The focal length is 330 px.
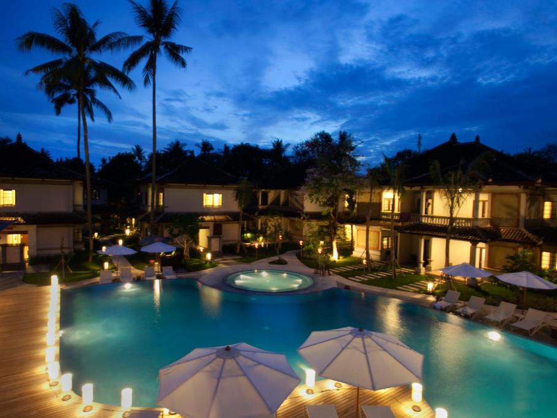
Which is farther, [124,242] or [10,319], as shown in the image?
[124,242]

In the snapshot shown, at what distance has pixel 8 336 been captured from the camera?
10.7 metres

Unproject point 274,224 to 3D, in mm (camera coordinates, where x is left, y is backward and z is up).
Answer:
(431, -33246, -1542)

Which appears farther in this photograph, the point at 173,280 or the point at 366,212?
the point at 366,212

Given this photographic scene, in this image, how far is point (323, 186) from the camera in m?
26.8

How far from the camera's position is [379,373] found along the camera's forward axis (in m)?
6.80

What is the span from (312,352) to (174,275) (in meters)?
15.6

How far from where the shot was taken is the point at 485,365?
11.5 meters

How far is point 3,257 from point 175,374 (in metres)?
21.5

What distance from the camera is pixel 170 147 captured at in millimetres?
59184

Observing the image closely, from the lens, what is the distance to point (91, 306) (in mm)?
16279

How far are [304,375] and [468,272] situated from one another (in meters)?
10.7

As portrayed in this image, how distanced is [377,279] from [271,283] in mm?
6758

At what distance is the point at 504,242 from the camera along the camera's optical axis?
20.7m

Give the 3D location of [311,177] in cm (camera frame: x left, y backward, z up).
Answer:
(-271, -2740, 255)

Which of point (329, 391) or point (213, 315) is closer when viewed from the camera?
point (329, 391)

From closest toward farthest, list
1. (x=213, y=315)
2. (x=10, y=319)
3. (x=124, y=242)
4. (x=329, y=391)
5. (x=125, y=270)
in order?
1. (x=329, y=391)
2. (x=10, y=319)
3. (x=213, y=315)
4. (x=125, y=270)
5. (x=124, y=242)

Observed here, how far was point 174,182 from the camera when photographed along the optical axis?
2936cm

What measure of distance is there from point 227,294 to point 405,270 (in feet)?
42.8

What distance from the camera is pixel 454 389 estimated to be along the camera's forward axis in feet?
32.6

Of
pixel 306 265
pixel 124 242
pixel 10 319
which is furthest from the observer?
pixel 124 242

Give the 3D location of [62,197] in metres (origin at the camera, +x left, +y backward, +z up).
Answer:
(16.58, -25.32, 0.88)

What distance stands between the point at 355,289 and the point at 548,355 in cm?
896
